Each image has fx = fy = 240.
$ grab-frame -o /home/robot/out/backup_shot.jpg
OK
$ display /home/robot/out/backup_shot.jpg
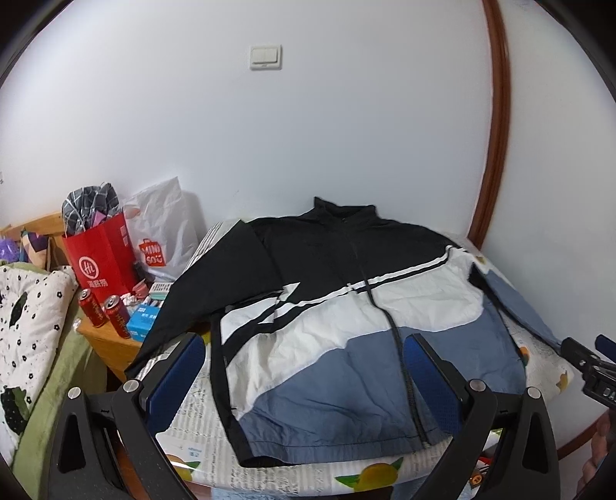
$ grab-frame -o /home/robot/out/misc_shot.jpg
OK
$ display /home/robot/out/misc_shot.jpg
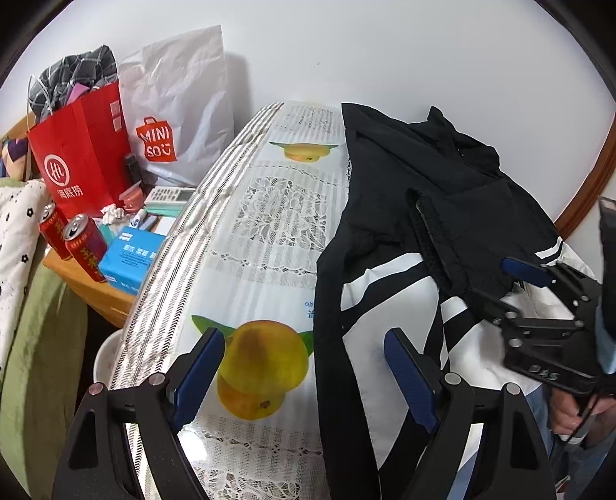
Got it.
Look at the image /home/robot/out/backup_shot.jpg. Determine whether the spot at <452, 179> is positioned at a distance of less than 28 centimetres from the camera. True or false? False
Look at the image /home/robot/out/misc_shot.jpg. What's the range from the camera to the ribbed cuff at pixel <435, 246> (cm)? 16.4 centimetres
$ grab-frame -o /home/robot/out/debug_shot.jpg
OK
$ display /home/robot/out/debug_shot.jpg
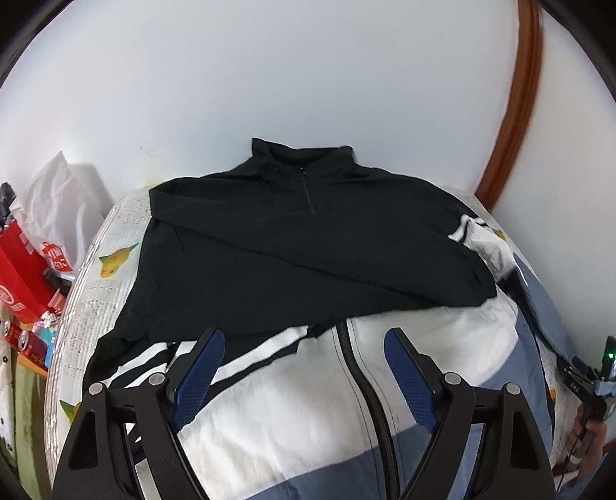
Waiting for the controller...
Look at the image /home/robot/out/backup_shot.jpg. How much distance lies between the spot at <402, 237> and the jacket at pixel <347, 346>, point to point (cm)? 44.6 centimetres
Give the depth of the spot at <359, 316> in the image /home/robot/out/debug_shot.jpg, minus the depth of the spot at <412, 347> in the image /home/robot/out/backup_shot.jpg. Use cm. 15.5 centimetres
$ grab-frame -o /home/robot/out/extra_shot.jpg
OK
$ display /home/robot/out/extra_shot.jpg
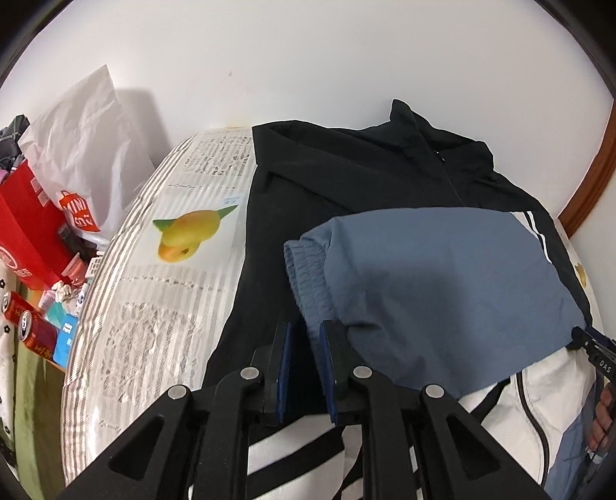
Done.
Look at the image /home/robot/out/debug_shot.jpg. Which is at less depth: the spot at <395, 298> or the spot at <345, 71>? The spot at <395, 298>
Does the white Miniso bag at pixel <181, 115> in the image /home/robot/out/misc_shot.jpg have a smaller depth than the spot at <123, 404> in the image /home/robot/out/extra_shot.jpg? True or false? False
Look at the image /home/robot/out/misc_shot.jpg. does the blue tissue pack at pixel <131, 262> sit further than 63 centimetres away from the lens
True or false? False
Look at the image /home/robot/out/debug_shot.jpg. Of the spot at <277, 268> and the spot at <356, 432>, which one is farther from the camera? The spot at <277, 268>
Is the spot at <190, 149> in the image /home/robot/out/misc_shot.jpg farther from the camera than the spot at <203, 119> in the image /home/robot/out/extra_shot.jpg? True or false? True
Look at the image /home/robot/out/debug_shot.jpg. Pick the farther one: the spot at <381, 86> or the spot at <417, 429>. The spot at <381, 86>
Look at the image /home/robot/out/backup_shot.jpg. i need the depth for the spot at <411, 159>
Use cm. 63.0 centimetres
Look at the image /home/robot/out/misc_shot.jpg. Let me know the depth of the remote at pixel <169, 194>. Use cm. 38.5 centimetres
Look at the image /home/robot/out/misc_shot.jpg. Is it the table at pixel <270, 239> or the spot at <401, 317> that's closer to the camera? The spot at <401, 317>
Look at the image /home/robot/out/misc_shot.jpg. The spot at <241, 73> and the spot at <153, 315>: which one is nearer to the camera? The spot at <153, 315>
